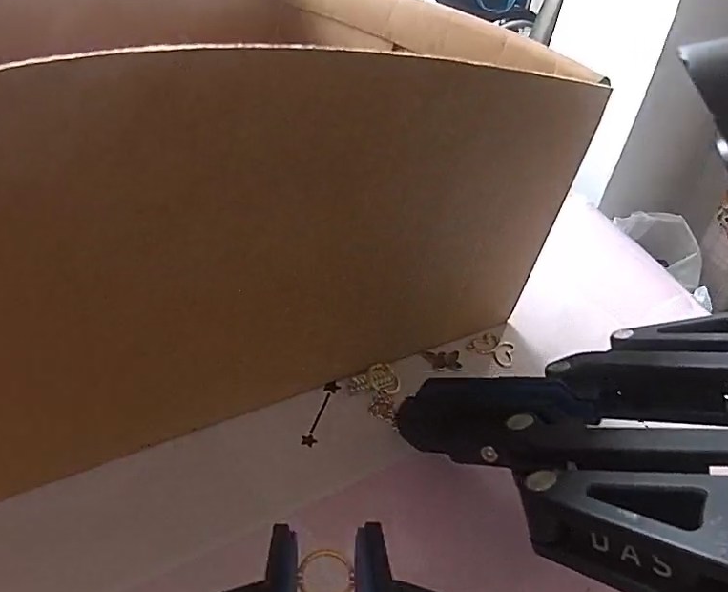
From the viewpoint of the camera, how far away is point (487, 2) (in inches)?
51.57

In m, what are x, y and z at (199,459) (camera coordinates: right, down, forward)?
(-0.049, 0.048, 0.165)

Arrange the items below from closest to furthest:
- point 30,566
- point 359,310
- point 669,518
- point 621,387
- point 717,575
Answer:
point 717,575
point 669,518
point 30,566
point 621,387
point 359,310

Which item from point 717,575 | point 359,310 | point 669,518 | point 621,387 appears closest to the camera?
point 717,575

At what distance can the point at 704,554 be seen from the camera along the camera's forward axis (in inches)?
3.27

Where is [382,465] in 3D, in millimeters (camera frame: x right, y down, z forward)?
(6, 54, 182)

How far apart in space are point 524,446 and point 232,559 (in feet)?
0.273

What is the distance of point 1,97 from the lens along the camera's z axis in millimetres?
81

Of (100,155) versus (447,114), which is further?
(447,114)

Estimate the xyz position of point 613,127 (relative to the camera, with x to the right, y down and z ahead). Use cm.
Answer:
(51.7, -36.5, 110.7)

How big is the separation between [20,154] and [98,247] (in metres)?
0.029

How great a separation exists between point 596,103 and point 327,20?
0.504ft

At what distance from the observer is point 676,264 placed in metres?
1.172

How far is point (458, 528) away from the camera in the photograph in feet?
0.557

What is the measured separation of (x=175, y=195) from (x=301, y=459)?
3.74 inches

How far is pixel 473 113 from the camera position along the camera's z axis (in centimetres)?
15.7

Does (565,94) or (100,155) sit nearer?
(100,155)

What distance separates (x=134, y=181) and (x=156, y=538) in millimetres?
94

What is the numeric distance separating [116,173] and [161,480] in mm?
94

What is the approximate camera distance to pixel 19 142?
88 mm

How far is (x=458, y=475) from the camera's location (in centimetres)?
18.6

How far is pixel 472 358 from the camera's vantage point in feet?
0.778
